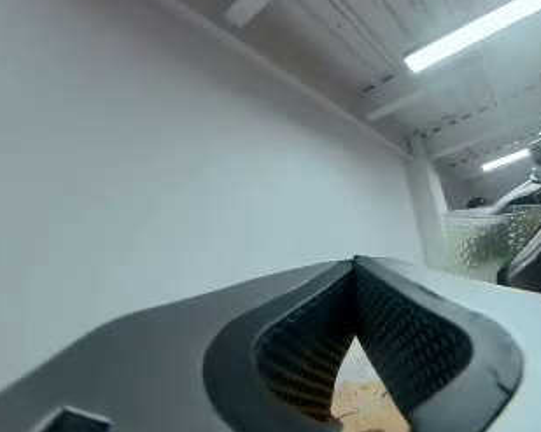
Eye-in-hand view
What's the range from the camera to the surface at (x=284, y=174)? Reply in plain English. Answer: I'd estimate 1.47 m.
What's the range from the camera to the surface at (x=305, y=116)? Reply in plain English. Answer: I'd estimate 1.63 m.
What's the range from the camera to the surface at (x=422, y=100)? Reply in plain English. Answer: I'd estimate 1.99 m.
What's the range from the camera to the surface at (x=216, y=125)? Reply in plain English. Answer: I'd estimate 1.25 m.
